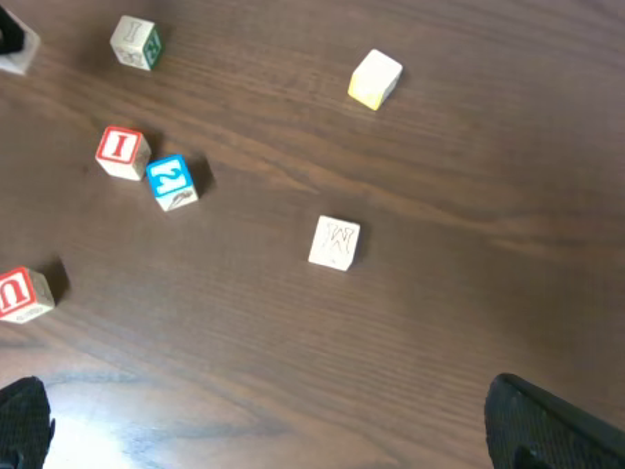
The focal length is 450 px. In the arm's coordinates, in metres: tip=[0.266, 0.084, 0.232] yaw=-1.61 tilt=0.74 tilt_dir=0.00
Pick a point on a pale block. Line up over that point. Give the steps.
Pale block: pixel (334, 247)
Spot straight below the gripper: (272, 395)
Gap right in the picture ≈ 0.044 m
Gap up in the picture ≈ 0.103 m
Picture right, in the arm's axes = (cos(yaw), sin(yaw)) = (cos(-1.61), sin(-1.61)) = (-0.039, -0.999)
Picture up, in the arm's axes = (-sin(yaw), cos(yaw)) = (0.999, -0.039)
Move = gap right × picture right + gap up × picture up = 0.044 × (-0.039, -0.999) + 0.103 × (0.999, -0.039) = (0.101, -0.048) m
Target = tip + move = (0.266, 0.084) + (0.101, -0.048) = (0.367, 0.036) m
Length of the move = √(0.101² + (-0.048)²) = 0.112 m
Lined up to begin with (within 0.02 m)? 0.112 ≥ 0.02, so no
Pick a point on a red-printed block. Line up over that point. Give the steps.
Red-printed block: pixel (18, 290)
Spot straight below the gripper: (272, 395)
Gap right in the picture ≈ -0.183 m
Gap up in the picture ≈ 0.070 m
Picture right, in the arm's axes = (cos(yaw), sin(yaw)) = (cos(-1.61), sin(-1.61)) = (-0.039, -0.999)
Picture up, in the arm's axes = (-sin(yaw), cos(yaw)) = (0.999, -0.039)
Move = gap right × picture right + gap up × picture up = -0.183 × (-0.039, -0.999) + 0.070 × (0.999, -0.039) = (0.077, 0.180) m
Target = tip + move = (0.266, 0.084) + (0.077, 0.180) = (0.343, 0.264) m
Length of the move = √(0.077² + 0.180²) = 0.196 m
Lined up to begin with (within 0.02 m)? 0.196 ≥ 0.02, so no
